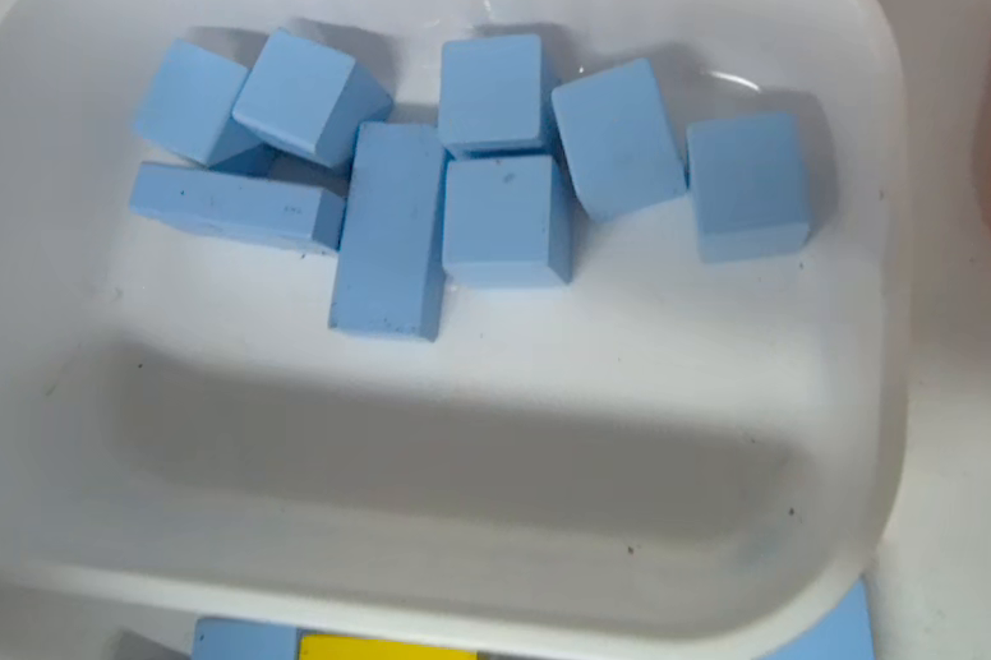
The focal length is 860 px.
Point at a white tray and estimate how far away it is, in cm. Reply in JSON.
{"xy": [608, 478], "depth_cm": 24.4}
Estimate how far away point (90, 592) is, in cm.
19.2
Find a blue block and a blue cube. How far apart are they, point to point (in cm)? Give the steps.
Blue block: pixel (608, 111), depth ≈ 23.9 cm
Blue cube: pixel (745, 153), depth ≈ 23.1 cm
Offset in the image plane ≈ 3.8 cm
Depth offset = 23.9 − 23.1 = 0.8 cm
Total distance = √(offset in the image plane² + depth offset²) = √(3.8² + 0.8²) = 3.9 cm
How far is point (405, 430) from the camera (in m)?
0.26
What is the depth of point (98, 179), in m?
0.27
